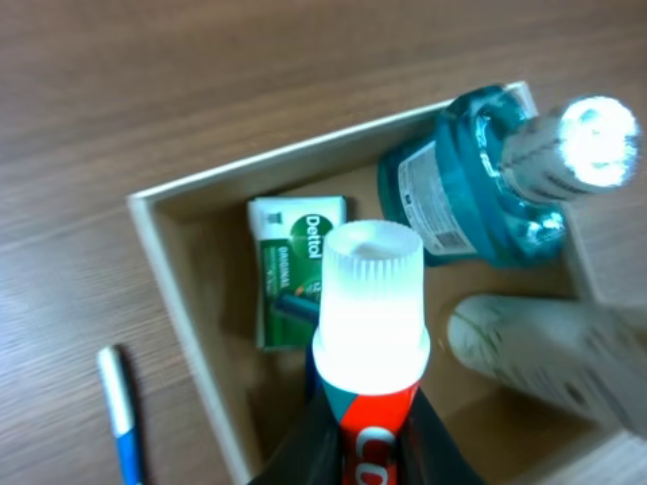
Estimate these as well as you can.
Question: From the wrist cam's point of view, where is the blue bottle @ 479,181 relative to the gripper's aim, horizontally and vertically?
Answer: Right 4.4 centimetres / up 1.6 centimetres.

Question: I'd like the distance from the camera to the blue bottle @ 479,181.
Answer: 18.0 centimetres.

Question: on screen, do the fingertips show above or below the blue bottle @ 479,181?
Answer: Below.

